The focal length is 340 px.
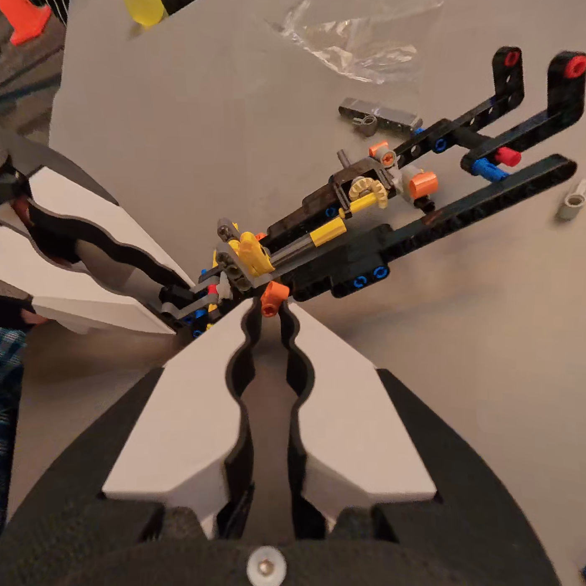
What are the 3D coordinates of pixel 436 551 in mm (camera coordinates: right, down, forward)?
(23, 43, 52)

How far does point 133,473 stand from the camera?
2.36 inches

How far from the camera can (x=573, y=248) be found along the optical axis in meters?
0.159

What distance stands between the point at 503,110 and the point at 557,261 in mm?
68

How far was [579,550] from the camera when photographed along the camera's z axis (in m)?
0.110

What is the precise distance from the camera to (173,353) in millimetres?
192

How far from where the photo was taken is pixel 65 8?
1.506 m

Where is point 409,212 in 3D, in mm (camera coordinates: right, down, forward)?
(61, -40, 192)

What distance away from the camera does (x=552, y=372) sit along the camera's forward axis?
13.8 cm

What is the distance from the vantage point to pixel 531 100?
0.202 meters

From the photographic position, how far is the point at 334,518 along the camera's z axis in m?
0.067

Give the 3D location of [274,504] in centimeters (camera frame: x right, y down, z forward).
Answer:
(-0.9, 9.7, 14.0)

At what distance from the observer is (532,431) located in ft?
0.427

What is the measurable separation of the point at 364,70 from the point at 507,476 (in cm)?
25.4

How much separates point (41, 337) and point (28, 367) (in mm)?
22
